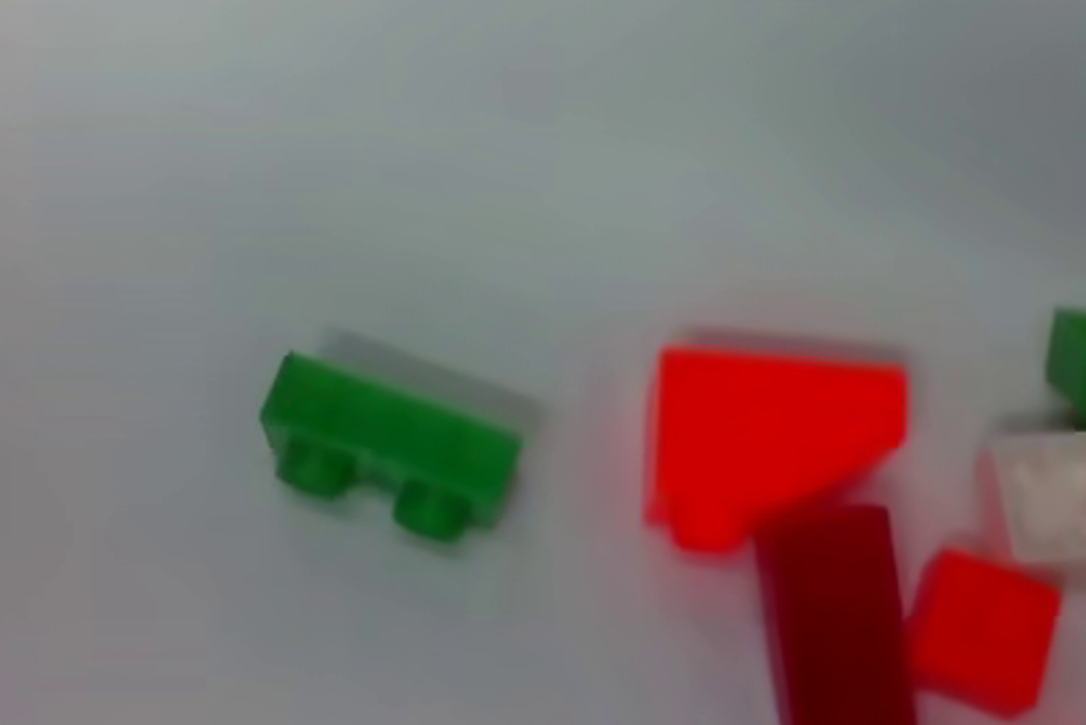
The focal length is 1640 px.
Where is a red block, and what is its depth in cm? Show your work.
Pixel: (984, 617)
Edges: (915, 610), (1046, 654)
Apparent size = √((1046 - 915)² + (654 - 610)²) = 138 px
Actual size ≈ 1.7 cm
Depth = focal length · actual size / apparent size = 1640 · 1.7 / 138 = 20.2 cm
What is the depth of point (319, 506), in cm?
21.2
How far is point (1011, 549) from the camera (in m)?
0.209
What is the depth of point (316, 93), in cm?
23.4
